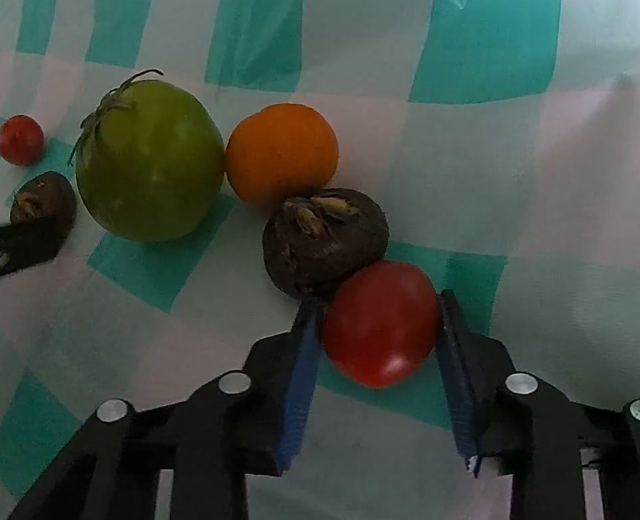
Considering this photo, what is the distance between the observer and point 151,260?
162 millimetres

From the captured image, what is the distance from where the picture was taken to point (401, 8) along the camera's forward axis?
150 mm

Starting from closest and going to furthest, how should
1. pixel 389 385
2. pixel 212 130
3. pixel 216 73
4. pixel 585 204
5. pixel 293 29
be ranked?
pixel 585 204 < pixel 389 385 < pixel 212 130 < pixel 293 29 < pixel 216 73

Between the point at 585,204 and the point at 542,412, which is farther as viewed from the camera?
the point at 585,204

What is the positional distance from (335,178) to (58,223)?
0.139 metres

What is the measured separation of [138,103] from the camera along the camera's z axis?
0.396 feet

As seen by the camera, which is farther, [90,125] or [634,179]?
[90,125]

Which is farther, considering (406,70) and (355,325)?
(406,70)

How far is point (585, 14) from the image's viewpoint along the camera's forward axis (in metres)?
0.112

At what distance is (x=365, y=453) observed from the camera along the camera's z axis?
112 millimetres

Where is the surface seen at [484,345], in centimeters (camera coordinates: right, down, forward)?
(3.8, 2.1, 9.1)

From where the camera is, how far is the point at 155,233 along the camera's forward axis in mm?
140

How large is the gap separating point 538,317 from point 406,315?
1.35 inches

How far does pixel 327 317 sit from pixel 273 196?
0.156 ft

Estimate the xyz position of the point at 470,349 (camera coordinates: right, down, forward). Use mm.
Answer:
(34, 22, 90)

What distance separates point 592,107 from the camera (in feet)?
0.325

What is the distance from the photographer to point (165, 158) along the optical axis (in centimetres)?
12.5

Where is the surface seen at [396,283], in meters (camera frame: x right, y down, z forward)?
(0.020, 0.006, 0.110)

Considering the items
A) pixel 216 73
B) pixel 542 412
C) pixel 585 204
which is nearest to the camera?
pixel 542 412

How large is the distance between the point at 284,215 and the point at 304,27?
9.8cm

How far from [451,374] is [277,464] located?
45 millimetres

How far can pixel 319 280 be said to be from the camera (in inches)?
4.99

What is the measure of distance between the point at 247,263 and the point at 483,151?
9.2cm
